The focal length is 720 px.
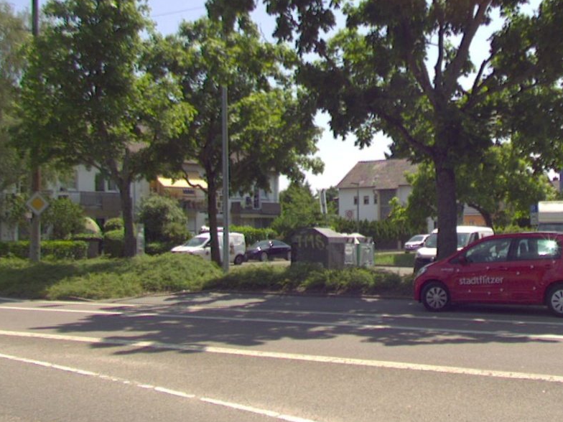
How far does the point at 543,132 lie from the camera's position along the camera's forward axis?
15406 mm

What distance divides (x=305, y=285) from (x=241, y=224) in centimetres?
4064

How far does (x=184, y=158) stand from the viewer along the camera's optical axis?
30.0 meters

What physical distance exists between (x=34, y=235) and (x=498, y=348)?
3502cm

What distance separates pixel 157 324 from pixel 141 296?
6.23 m

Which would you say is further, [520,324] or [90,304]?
[90,304]

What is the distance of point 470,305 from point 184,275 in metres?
9.44

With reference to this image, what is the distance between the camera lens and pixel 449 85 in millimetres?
15900

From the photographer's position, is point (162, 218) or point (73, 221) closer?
point (73, 221)

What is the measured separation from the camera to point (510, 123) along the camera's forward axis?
54.0 feet

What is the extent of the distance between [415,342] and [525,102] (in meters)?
10.6

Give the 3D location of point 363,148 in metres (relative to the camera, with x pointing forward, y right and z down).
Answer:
(20.87, 2.44, -1.78)

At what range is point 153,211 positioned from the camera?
157 feet

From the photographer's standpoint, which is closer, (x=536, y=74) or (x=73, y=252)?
(x=536, y=74)

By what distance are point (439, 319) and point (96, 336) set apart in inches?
237

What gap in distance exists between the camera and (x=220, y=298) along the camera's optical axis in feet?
60.7

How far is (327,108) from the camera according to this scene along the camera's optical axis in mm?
15983

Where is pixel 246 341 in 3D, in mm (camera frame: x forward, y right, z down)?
(10256, -470, 1800)

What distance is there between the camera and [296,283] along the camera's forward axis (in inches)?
722

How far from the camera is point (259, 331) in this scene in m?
11.5

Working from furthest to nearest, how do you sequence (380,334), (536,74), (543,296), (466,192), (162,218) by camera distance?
(162,218)
(466,192)
(536,74)
(543,296)
(380,334)

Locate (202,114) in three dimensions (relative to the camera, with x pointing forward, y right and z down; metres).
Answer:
(26.67, -2.78, -3.41)

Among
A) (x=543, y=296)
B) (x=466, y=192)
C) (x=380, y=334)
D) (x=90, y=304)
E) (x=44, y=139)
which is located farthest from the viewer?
(x=466, y=192)
